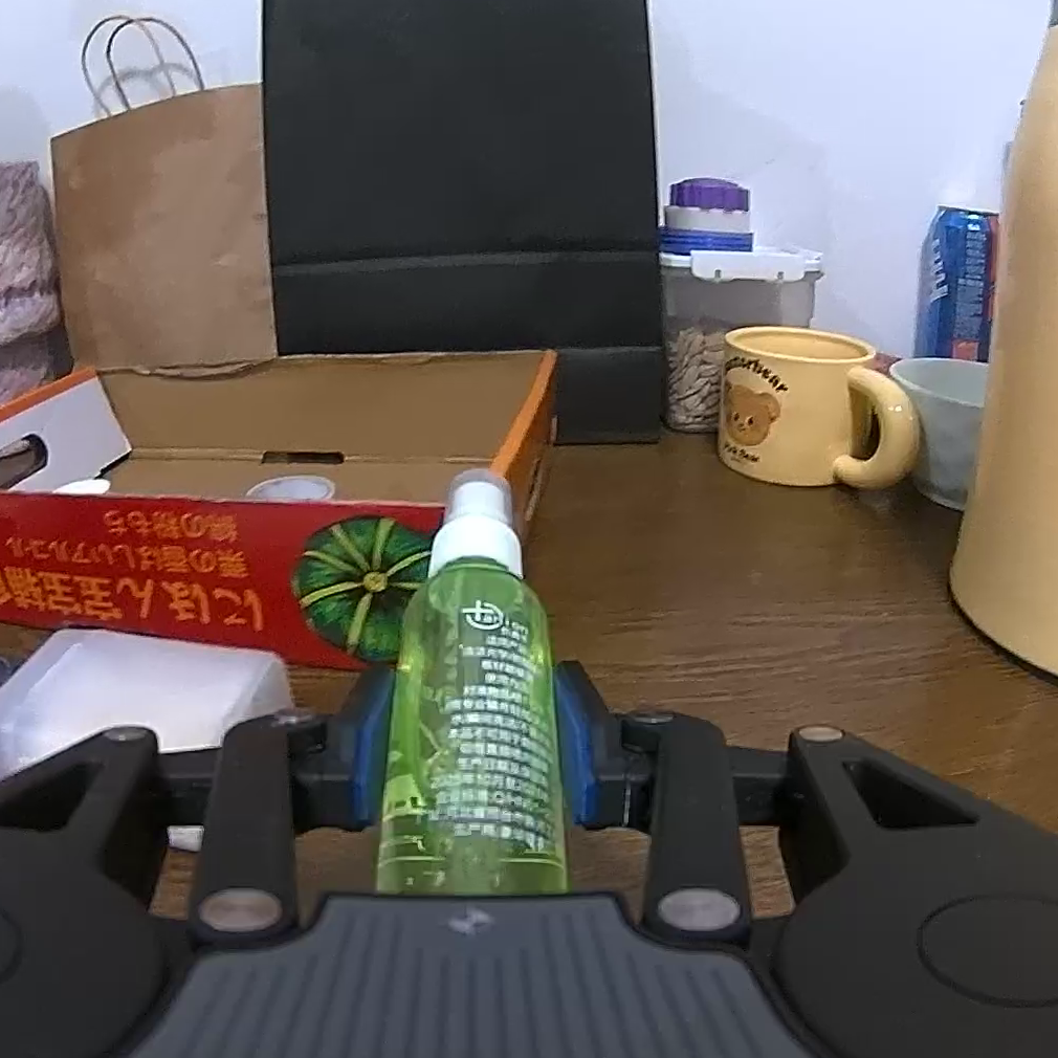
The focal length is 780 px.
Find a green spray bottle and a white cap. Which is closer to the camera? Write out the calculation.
Green spray bottle: at (474, 797), depth ≈ 10.7 cm
White cap: at (480, 500), depth ≈ 18.3 cm
Comparison: 10.7 < 18.3
Closer: green spray bottle
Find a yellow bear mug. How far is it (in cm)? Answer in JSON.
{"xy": [806, 396], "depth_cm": 40.6}
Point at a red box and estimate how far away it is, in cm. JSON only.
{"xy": [177, 556], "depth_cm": 27.8}
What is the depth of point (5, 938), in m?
0.046
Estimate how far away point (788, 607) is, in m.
0.310
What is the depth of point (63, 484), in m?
0.462
